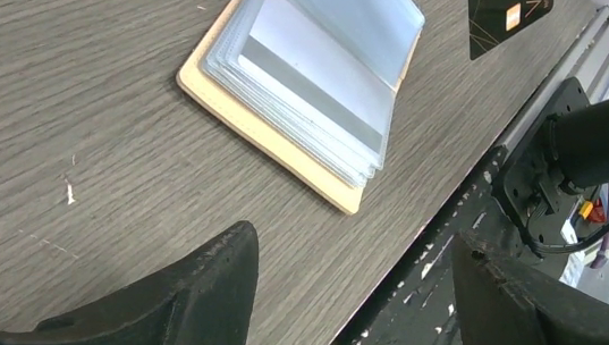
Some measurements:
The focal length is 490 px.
> Tell me the distance from the viewpoint to the spot at (191, 101).
A) 21.4cm
B) 42.9cm
C) 10.6cm
A)
> Tell me the distance from the viewpoint to the spot at (182, 171).
A) 14.0cm
B) 20.4cm
C) 29.6cm
B)
> Tell me the distance from the viewpoint to the spot at (546, 127).
A) 60.0cm
B) 36.9cm
B)
> Tell me the distance from the viewpoint to the spot at (174, 67).
A) 207.1cm
B) 97.1cm
C) 45.5cm
D) 21.3cm
D)
> Tell me the distance from the viewpoint to the spot at (392, 27).
A) 29.0cm
B) 59.3cm
A)
> Tell me the distance from the viewpoint to the spot at (515, 80).
A) 22.1cm
B) 38.5cm
B)
> how far between the spot at (191, 101) and the spot at (392, 27)
A) 6.7cm
B) 9.7cm
C) 13.8cm
D) 4.7cm
C)
